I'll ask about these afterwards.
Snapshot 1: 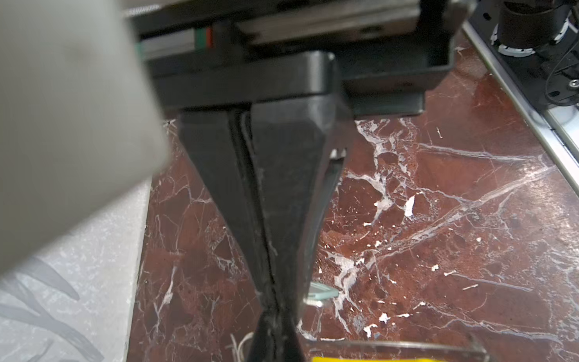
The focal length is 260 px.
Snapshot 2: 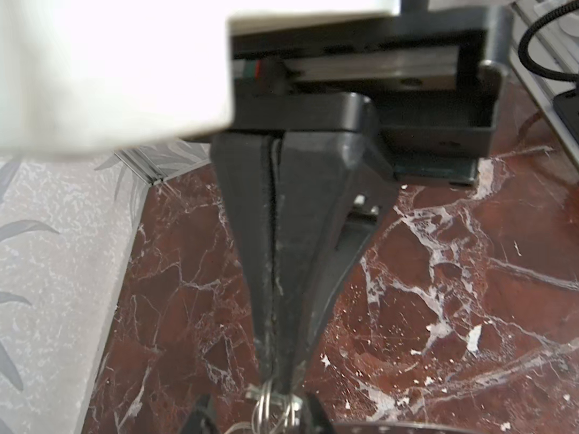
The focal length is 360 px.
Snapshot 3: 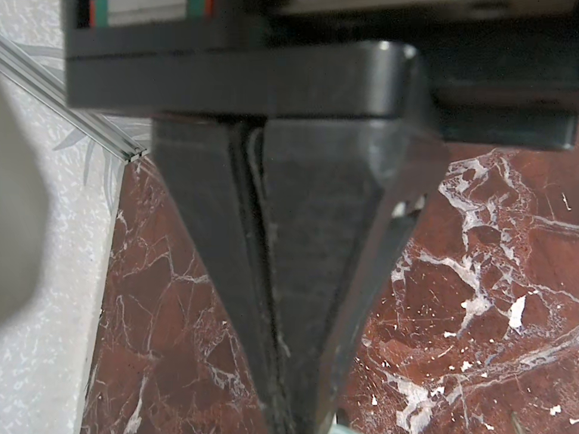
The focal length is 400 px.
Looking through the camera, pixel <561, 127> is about 83 mm away.
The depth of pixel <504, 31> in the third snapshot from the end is 329 mm.
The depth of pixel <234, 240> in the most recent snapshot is 75 mm.
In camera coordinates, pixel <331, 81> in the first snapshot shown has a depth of 65 mm.
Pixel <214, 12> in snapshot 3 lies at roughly 65 mm from the camera.
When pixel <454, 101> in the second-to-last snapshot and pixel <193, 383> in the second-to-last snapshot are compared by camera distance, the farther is pixel <193, 383> in the second-to-last snapshot.
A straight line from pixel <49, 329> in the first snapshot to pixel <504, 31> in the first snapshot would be 801 mm long.
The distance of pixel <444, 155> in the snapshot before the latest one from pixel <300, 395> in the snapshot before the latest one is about 89 mm.
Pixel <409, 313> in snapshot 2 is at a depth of 425 mm.
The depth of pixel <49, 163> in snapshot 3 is 670 mm.
